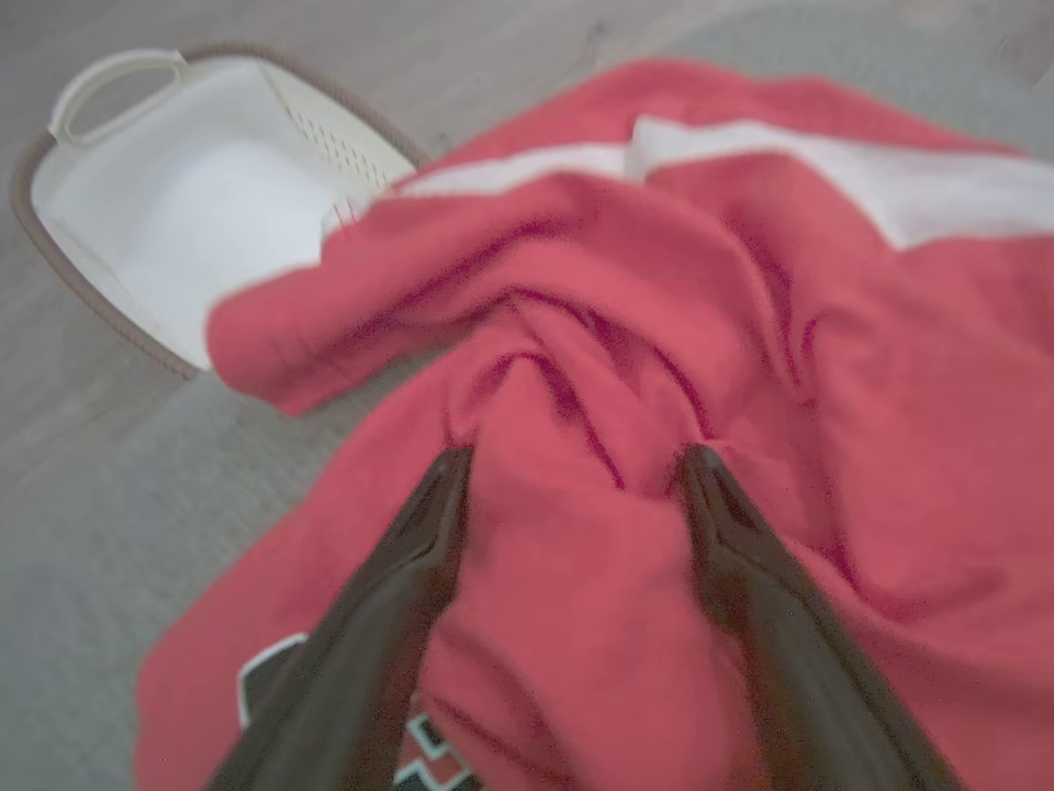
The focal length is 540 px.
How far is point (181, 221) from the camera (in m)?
0.41
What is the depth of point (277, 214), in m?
0.43
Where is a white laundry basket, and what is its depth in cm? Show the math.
Pixel: (172, 204)
Opposite edges: (73, 289), (304, 67)
Size in pixels = √((304 − 73)² + (289 − 67)²) = 320 px
True size ≈ 23.1 cm
Depth = focal length × true size / size in pixels = 540 × 23.1 / 320 = 39.0 cm
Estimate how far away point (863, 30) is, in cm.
19.7
